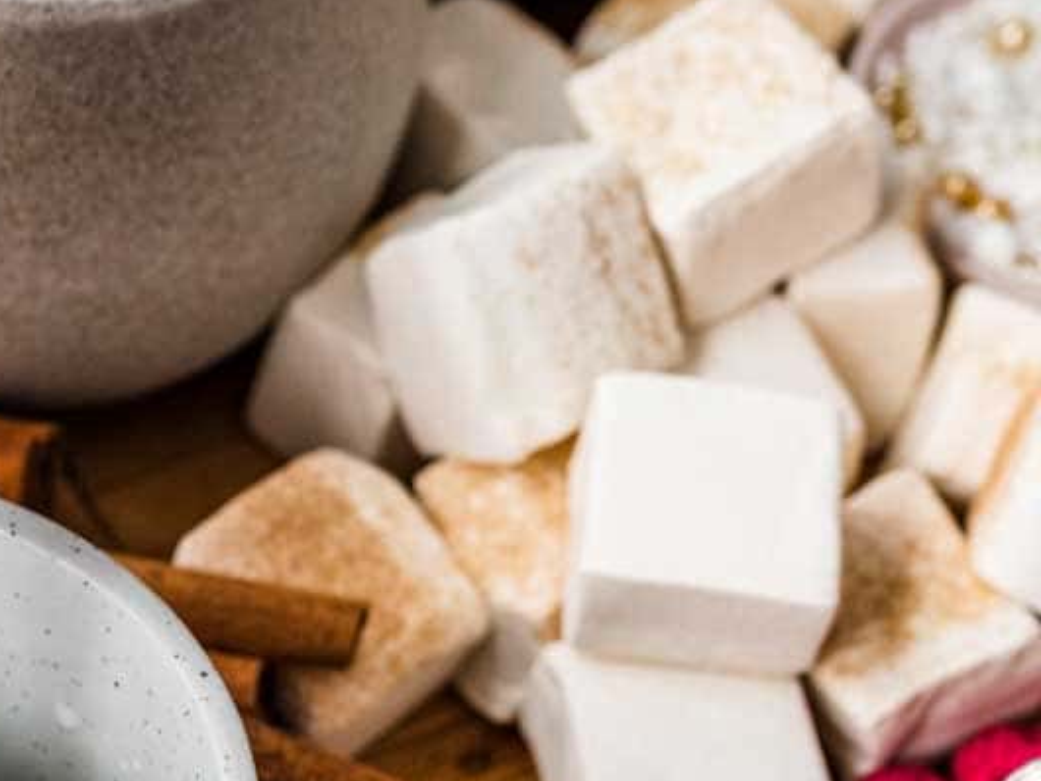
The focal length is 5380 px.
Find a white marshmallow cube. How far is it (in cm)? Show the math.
Position in the image: (739, 148)
Edges: (670, 20), (802, 263)
Size in the image = √((802 − 670)² + (263 − 20)²) = 277 px
Real size ≈ 3.2 cm
Distance = focal length × real size ÷ size in the image = 5380 × 3.2 ÷ 277 = 62.2 cm
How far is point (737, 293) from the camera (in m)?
0.633
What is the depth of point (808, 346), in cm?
63.0
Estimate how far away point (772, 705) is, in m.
0.602
